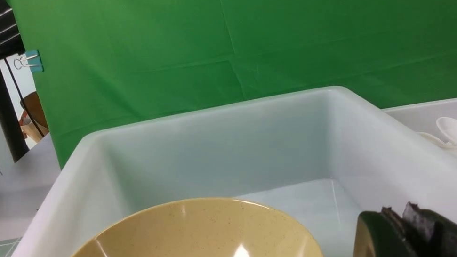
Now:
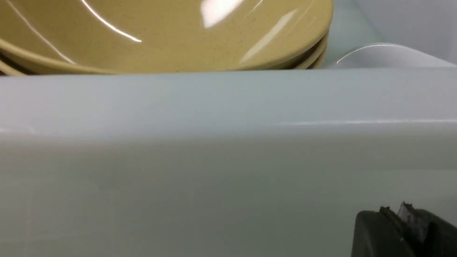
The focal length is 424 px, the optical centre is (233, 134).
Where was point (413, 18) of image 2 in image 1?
hidden
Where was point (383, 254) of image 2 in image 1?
on the gripper
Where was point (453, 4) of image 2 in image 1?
hidden
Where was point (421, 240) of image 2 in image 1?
on the gripper
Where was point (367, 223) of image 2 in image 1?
on the gripper
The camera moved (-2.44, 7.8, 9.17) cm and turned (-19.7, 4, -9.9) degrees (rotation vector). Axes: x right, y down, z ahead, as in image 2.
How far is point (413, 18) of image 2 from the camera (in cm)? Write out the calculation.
In image 1: hidden, so can't triangulate
Depth ≈ 41.0 cm
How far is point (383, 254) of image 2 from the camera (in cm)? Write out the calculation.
In image 1: it moves with the camera, so can't triangulate
Depth ≈ 9.7 cm
